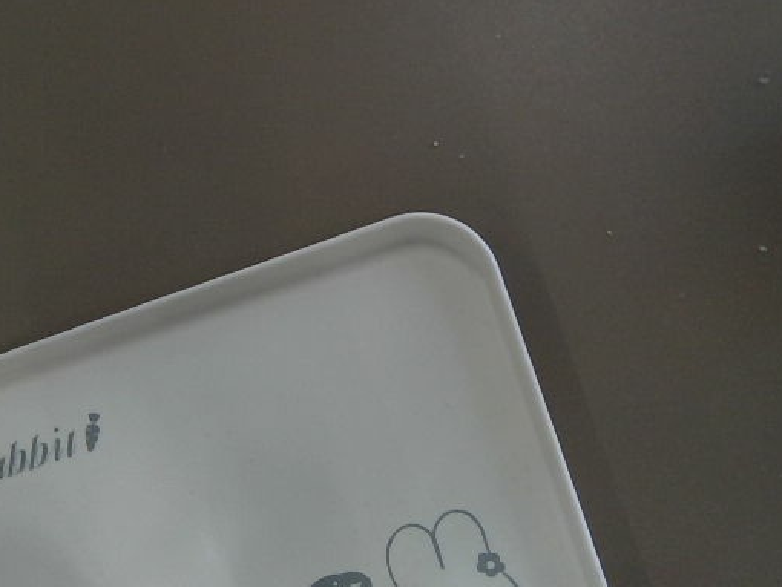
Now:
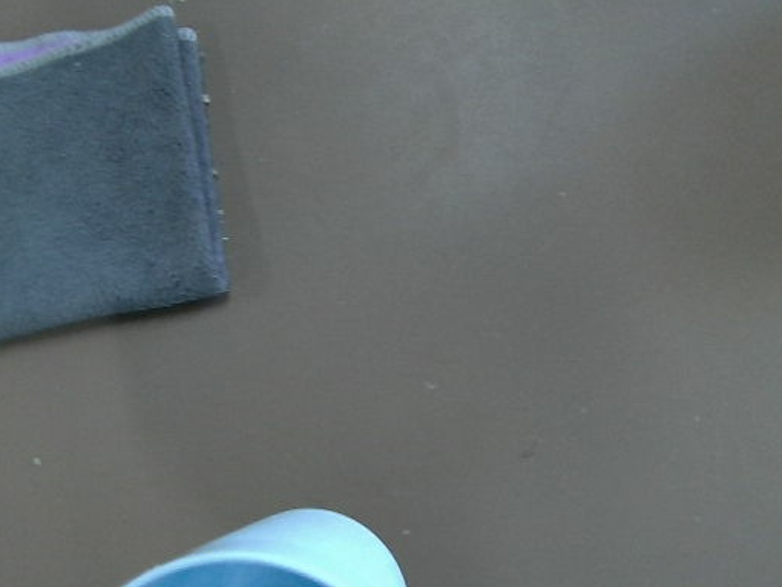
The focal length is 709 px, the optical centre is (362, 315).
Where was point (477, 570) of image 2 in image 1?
out of view
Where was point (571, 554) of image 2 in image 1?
out of view
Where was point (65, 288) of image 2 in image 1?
out of view
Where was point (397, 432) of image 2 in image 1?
out of view
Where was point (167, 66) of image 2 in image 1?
out of view
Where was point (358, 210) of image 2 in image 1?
out of view
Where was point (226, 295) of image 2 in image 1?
out of view
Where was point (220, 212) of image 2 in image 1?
out of view
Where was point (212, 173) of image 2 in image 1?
out of view
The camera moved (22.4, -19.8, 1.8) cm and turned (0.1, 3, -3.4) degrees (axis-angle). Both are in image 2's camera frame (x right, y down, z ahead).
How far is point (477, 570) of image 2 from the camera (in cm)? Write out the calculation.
Match in image 1: out of view, so can't triangulate
Depth by eye: about 26.6 cm
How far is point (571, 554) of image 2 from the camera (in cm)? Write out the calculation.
Match in image 1: out of view, so can't triangulate
Depth by eye: about 26.3 cm
